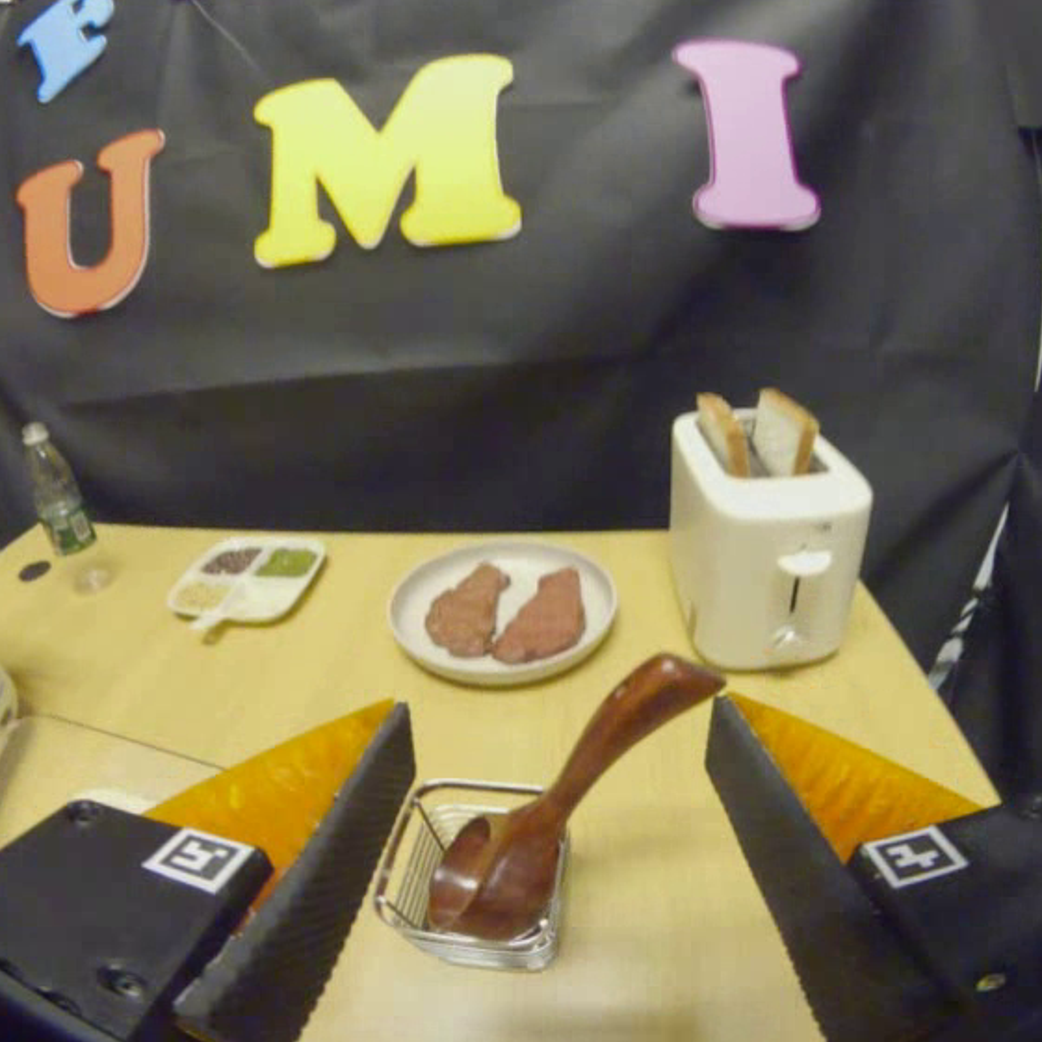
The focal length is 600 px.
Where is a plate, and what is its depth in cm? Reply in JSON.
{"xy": [411, 604], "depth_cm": 52.5}
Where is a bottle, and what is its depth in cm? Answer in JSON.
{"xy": [56, 496], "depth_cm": 50.2}
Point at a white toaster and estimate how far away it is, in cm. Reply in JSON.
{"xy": [764, 560], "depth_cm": 37.8}
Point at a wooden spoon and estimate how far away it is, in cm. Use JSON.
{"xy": [561, 799], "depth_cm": 20.4}
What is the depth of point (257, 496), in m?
0.789
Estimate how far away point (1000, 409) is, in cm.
70.7
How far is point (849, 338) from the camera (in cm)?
69.7
